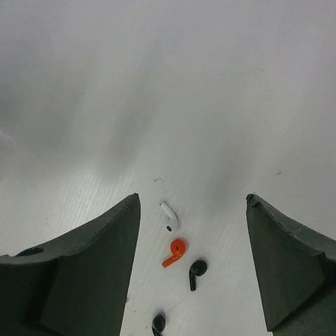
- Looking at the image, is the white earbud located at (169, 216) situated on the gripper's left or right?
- left
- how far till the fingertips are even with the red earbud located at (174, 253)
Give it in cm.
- 2.5 cm
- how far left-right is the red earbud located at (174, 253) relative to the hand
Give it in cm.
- 2.0 cm to the left
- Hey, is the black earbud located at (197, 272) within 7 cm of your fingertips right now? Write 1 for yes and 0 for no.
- 0
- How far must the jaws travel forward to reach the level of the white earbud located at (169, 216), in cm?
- 5.7 cm
